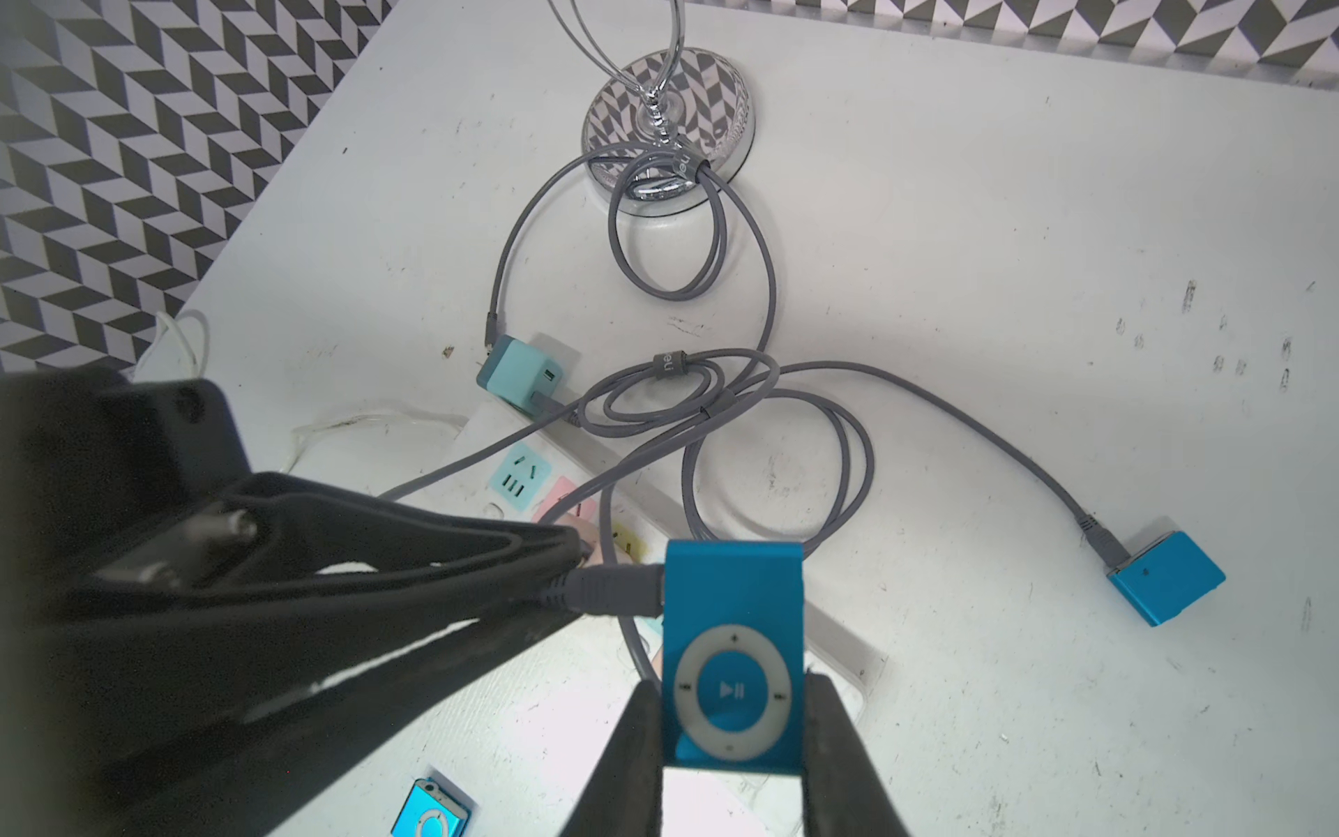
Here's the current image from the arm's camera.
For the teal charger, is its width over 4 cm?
yes
